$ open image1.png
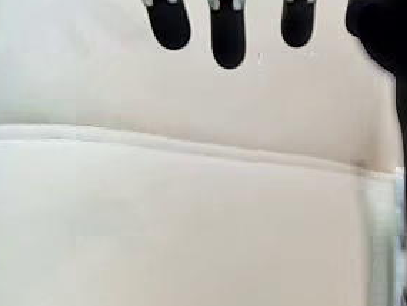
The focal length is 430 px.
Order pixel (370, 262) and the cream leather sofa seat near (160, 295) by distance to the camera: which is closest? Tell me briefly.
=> The cream leather sofa seat near (160, 295) is nearer the lens.
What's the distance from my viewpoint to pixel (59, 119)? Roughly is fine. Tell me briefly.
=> About 25 centimeters from the camera.
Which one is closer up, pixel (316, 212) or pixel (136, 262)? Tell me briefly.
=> The nearer one is pixel (136, 262).
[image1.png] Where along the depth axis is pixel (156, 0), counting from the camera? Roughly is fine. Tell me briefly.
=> It's about 15 centimeters away.
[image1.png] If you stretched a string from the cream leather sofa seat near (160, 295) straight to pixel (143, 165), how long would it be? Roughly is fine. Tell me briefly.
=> Just about 7 centimeters.
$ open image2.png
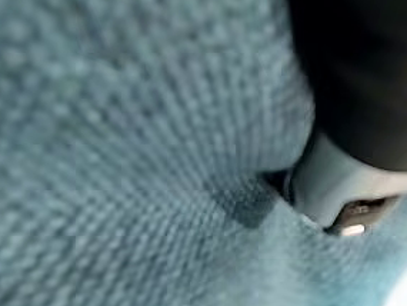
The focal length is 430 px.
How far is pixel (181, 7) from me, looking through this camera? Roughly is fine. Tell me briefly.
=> Depth: 6 centimeters.
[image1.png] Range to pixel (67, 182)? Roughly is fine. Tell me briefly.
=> It's roughly 24 centimeters from the lens.
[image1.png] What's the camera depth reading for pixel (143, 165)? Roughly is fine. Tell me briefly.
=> 25 centimeters or so.
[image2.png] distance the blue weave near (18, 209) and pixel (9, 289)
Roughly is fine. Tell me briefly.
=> I get 1 centimeter.
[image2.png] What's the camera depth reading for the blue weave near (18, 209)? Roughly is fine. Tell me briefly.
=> Close to 7 centimeters.
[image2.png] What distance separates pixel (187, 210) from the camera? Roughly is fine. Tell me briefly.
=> Roughly 9 centimeters.
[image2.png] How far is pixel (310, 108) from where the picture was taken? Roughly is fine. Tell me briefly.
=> About 8 centimeters.
